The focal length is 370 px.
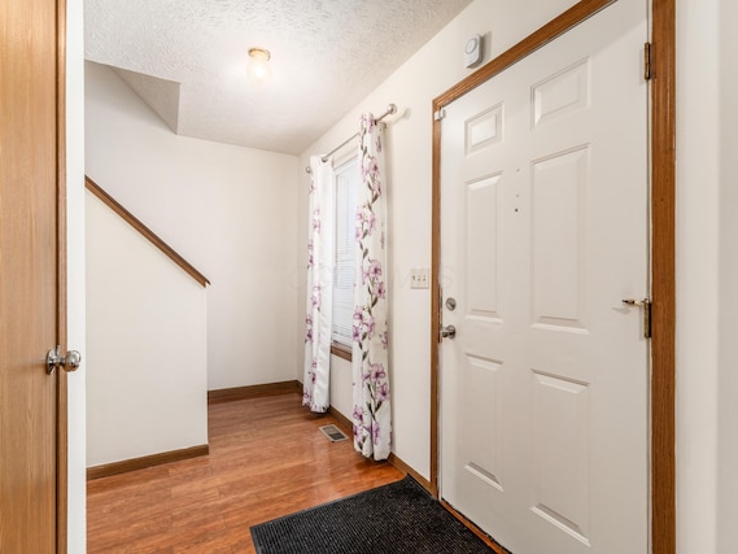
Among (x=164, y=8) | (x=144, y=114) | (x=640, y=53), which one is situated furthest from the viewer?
(x=144, y=114)

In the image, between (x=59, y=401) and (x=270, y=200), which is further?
(x=270, y=200)

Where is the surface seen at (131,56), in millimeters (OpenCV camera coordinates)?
(-1327, -1233, 2101)

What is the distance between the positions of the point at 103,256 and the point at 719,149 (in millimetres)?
2660

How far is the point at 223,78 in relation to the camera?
234cm

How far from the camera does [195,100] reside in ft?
8.72

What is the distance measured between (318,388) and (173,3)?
2.56 metres

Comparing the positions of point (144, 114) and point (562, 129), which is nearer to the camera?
point (562, 129)

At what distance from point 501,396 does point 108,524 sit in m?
1.86

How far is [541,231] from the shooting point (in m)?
1.38

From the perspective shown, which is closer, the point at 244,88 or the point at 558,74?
the point at 558,74

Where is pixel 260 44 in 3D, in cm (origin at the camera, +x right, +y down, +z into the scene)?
(-58, -123, 199)

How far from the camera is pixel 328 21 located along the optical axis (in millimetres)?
1804

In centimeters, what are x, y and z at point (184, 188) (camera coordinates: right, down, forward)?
(-167, -80, 340)

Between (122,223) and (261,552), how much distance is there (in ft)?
5.99

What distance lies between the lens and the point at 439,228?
1879mm

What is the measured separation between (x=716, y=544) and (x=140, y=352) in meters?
2.60

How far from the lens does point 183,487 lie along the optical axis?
203 centimetres

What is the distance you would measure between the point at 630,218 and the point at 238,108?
104 inches

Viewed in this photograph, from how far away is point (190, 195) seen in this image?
11.2ft

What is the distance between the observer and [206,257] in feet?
11.4

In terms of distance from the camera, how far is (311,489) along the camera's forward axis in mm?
1994

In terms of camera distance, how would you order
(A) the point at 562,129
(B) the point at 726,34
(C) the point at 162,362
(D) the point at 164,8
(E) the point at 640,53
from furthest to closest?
1. (C) the point at 162,362
2. (D) the point at 164,8
3. (A) the point at 562,129
4. (E) the point at 640,53
5. (B) the point at 726,34
